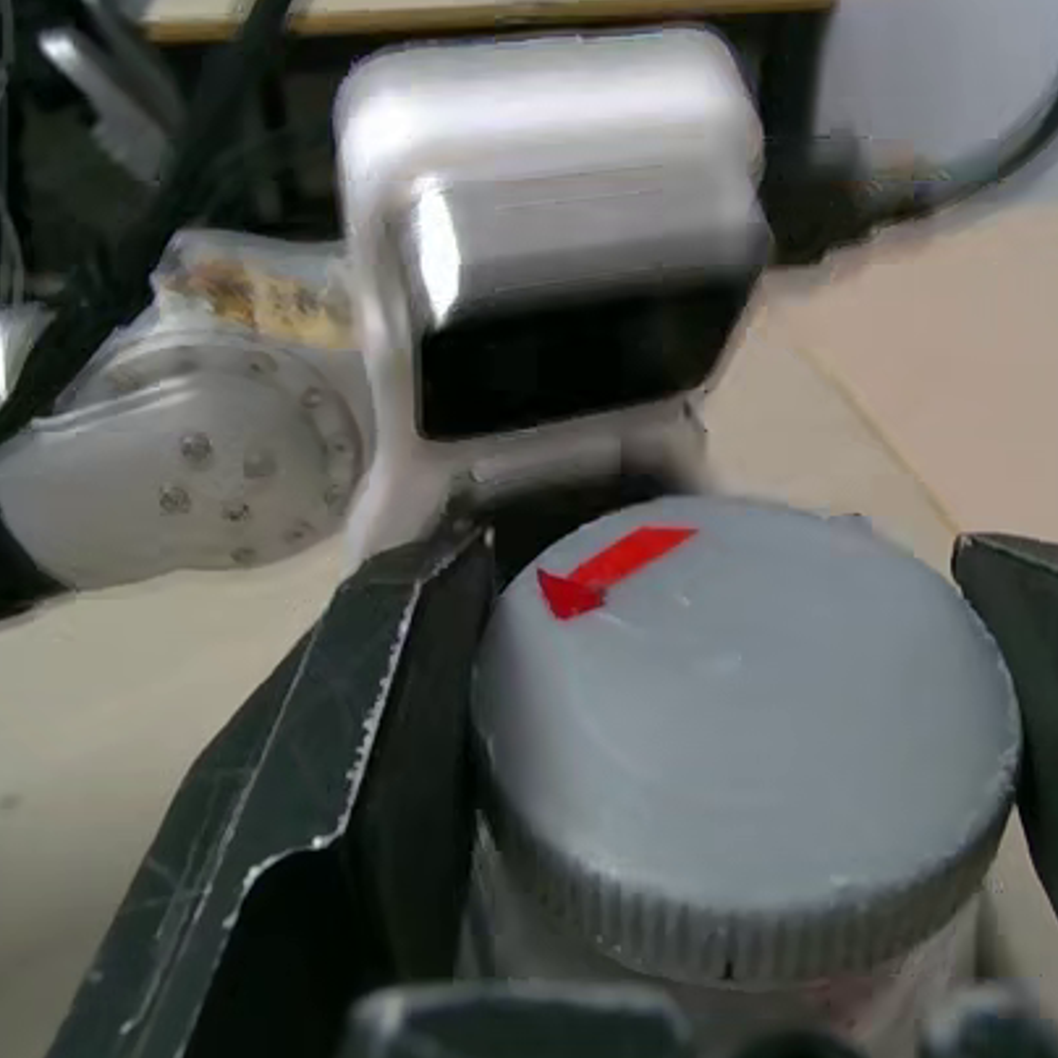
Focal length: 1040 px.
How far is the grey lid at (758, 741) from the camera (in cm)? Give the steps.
True size ≈ 4.3 cm
Endpoints: (480, 741), (1020, 741)
Size in the image = 1020 − 480 = 540 px
Depth = focal length × true size / size in the image = 1040 × 4.3 / 540 = 8.3 cm
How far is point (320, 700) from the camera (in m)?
0.067
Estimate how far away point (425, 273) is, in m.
0.109
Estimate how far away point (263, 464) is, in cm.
18.8
